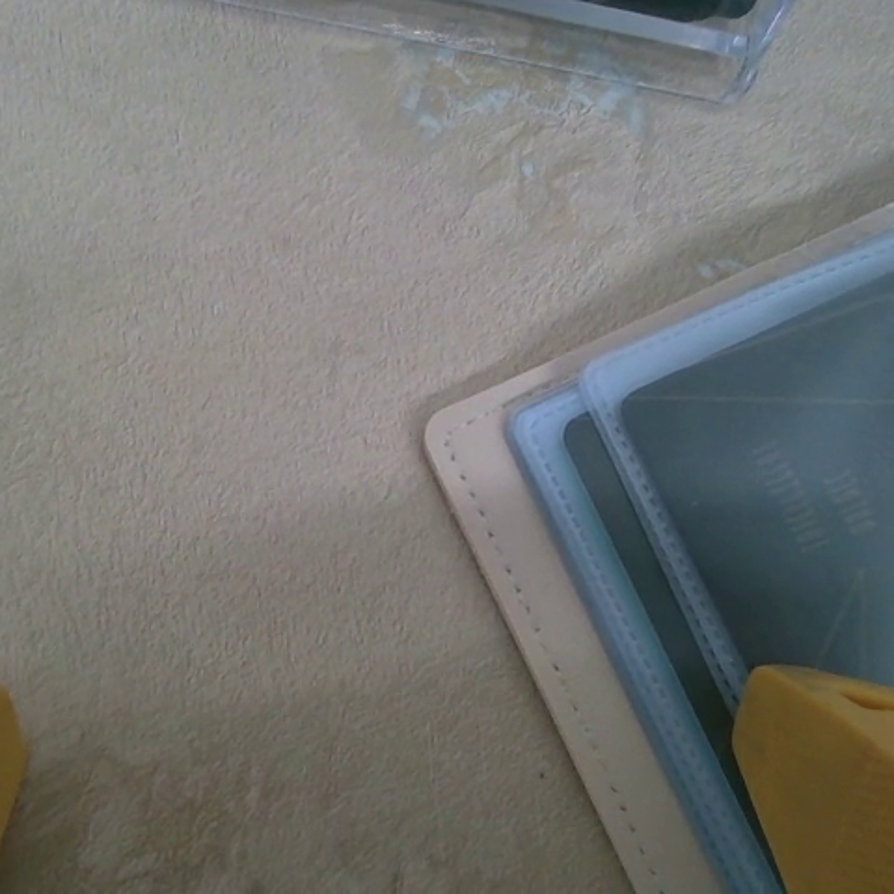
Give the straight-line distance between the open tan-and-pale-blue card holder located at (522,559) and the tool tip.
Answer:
approximately 3.1 cm
